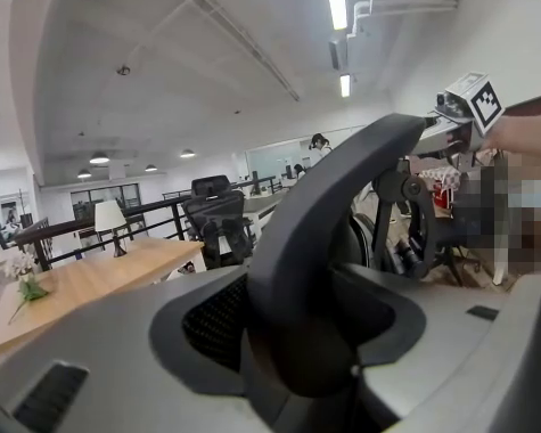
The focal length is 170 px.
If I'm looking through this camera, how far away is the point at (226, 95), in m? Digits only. 4.06
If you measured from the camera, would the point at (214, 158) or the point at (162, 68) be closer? point at (162, 68)
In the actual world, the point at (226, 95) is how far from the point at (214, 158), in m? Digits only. 2.36
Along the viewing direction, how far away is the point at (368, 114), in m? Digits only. 4.15
